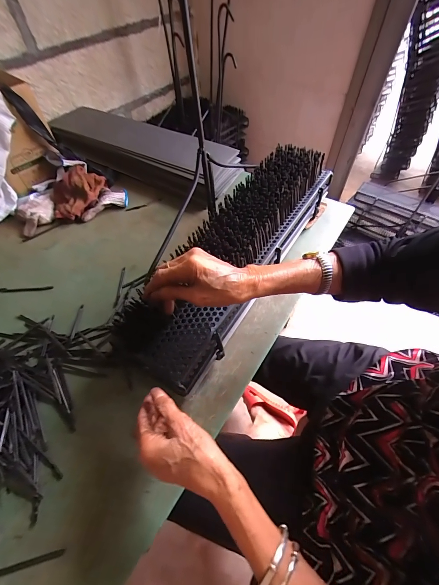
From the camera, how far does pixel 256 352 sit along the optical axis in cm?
48.2

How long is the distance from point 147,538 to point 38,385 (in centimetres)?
28.1

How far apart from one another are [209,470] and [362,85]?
1.40 metres

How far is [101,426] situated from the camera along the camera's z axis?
1.369ft

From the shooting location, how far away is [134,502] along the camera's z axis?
35.6cm

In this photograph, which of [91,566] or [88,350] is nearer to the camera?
[91,566]

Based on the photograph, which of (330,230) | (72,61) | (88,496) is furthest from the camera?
(72,61)

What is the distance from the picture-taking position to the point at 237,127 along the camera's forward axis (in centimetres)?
138.4

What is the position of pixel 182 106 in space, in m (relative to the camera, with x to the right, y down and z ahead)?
(-0.184, -0.919, 1.348)

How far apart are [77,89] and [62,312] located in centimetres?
98.4

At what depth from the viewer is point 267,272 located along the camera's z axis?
364 mm

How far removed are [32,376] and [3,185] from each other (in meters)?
0.53

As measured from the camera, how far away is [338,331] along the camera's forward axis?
1.07m

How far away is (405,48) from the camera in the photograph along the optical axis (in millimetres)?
1609

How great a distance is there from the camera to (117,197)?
2.389 feet

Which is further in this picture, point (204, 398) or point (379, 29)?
point (379, 29)

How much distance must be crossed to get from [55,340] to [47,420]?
0.446 ft

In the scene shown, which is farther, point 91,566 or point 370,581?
point 91,566

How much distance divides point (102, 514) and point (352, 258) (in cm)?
47.5

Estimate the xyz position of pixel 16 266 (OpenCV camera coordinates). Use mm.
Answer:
(-463, -58, 623)

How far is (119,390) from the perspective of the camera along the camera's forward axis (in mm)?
449

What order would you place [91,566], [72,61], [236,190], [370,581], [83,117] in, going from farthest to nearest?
1. [72,61]
2. [83,117]
3. [236,190]
4. [91,566]
5. [370,581]

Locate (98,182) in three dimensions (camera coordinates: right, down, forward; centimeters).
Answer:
(-32.9, -30.0, 74.5)
